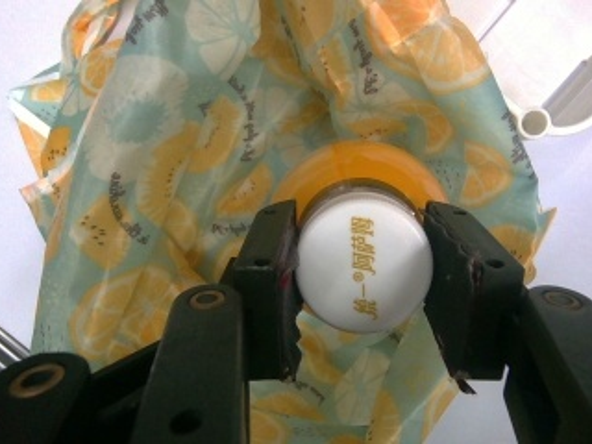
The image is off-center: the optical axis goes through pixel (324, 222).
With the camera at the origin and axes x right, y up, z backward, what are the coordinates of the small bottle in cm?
(1.3, 0.8, -9.8)
